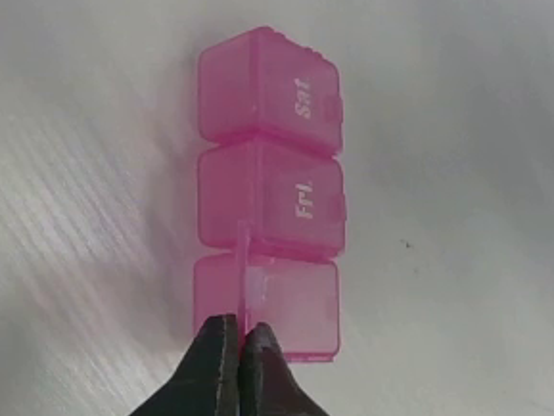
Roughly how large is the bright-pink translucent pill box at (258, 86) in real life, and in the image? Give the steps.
True span ≈ 4.0 cm
Edges: (198, 80), (339, 95)
Span in pixels = √((339 - 198)² + (95 - 80)²) = 142 px
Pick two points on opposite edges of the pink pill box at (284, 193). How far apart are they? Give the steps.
True span ≈ 4.1 cm
Edges: (197, 192), (343, 195)
Span in pixels = √((343 - 197)² + (195 - 192)²) = 146 px
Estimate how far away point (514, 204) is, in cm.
29.0
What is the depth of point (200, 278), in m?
0.195
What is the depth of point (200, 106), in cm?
20.4
